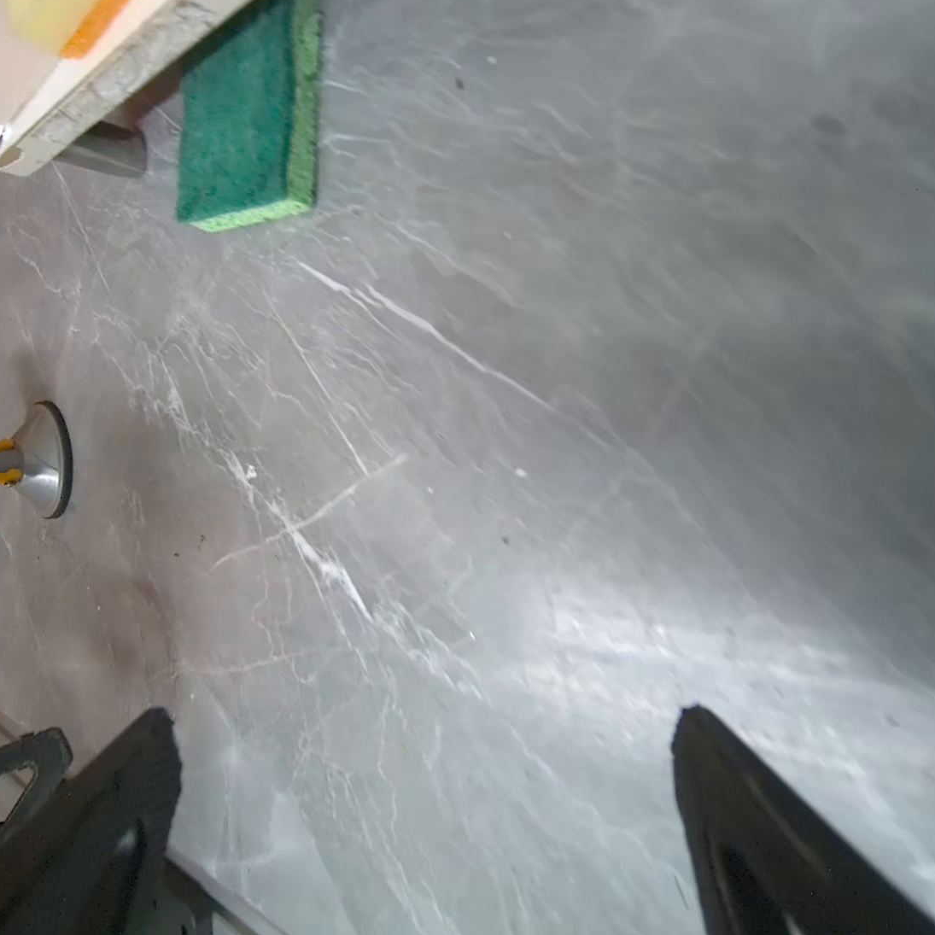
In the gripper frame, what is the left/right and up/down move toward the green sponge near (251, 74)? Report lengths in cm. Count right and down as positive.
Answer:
-6.2, -9.6
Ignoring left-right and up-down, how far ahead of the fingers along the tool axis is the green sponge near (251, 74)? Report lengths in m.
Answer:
0.189
